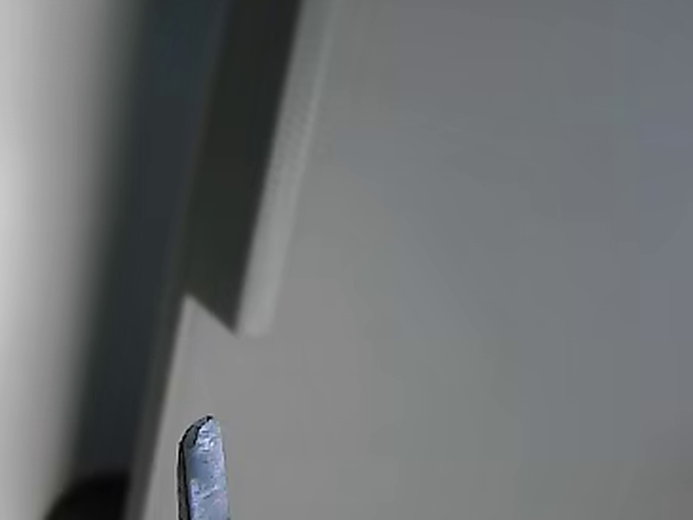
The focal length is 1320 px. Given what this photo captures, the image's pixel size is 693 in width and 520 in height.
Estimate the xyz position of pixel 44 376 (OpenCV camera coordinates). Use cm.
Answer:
(-6.4, 2.4, 26.9)

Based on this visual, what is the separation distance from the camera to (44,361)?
26.8 cm

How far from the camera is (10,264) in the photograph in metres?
0.259

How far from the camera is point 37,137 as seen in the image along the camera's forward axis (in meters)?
0.254

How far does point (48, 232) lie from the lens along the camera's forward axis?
261mm

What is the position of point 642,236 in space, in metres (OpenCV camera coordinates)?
(0.064, -0.005, 0.278)

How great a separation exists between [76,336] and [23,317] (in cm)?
1.3

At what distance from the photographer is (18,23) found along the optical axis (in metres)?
0.245

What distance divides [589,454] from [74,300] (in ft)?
0.388

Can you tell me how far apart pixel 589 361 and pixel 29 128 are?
12.9cm

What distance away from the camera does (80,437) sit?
27.9 centimetres

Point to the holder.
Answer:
[547,234]

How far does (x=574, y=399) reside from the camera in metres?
0.281

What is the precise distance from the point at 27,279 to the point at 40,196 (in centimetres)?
1.8

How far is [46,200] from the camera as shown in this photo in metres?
0.259
